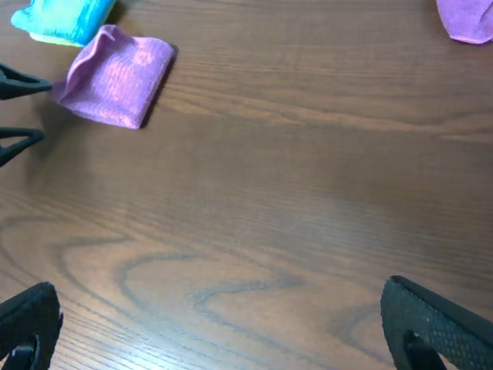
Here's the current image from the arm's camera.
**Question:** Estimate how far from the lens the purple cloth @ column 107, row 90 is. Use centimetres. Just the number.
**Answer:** 46

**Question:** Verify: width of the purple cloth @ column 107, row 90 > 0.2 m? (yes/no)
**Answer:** No.

